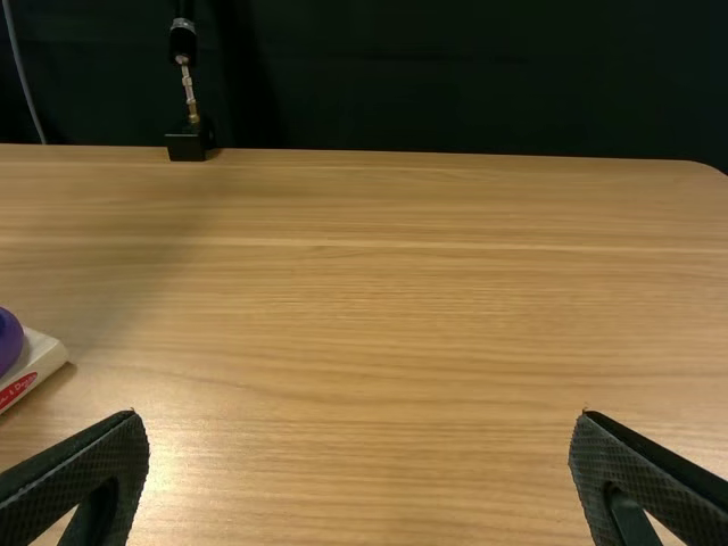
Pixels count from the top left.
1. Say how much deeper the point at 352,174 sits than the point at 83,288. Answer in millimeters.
around 184 millimeters
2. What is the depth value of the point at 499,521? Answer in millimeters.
around 217 millimeters
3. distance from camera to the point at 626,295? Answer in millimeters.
around 363 millimeters
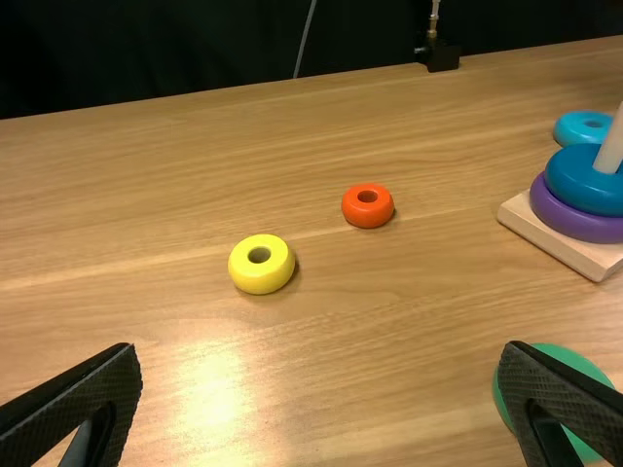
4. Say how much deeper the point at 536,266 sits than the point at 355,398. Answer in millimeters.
around 60 millimeters
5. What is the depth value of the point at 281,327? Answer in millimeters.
around 252 millimeters
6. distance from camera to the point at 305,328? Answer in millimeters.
around 250 millimeters
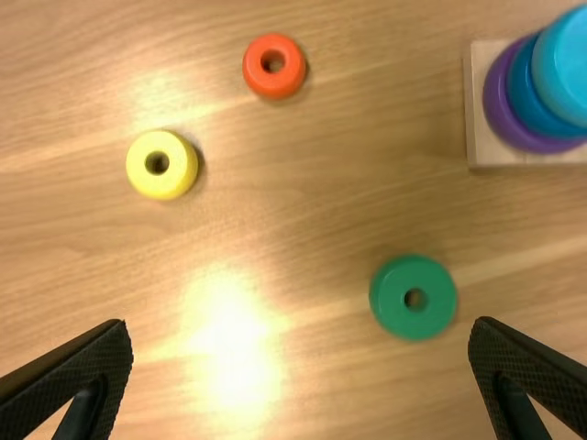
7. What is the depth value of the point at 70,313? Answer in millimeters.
around 262 millimeters
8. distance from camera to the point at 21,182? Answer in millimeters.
around 265 millimeters
